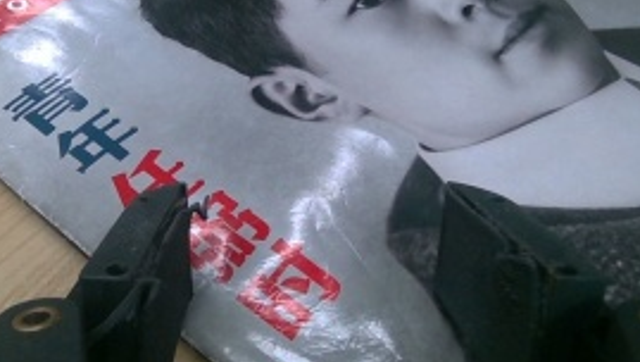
How far is the surface at (x=388, y=353) from where the picture was taken?
Roughly 9.9 cm
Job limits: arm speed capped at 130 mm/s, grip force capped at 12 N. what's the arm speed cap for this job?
130 mm/s
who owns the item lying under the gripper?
Can't tell who owns it from the photo.
What is the true 3D distance from the cover near (x=151, y=53) to the surface at (x=557, y=77)?
Roughly 10.8 cm
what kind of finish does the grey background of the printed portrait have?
glossy, with bright glare spots
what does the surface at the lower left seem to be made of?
It looks like light wood or a wood-effect laminate.
